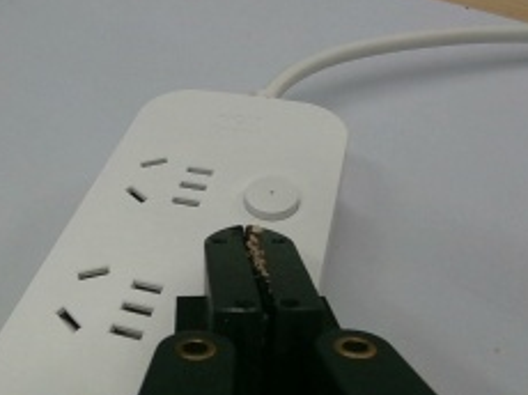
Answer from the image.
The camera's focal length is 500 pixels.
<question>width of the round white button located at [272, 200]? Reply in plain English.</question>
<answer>Somewhere near 1.4 cm.</answer>
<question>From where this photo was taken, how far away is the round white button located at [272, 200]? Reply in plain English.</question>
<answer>12.8 cm, roughly.</answer>
